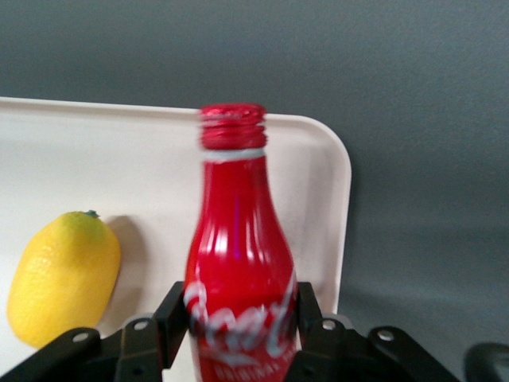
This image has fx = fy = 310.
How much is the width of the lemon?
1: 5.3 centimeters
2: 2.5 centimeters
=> 1: 5.3 centimeters
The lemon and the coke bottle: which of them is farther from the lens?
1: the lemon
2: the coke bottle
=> 1: the lemon
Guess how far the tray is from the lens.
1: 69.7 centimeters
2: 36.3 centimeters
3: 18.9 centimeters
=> 3: 18.9 centimeters
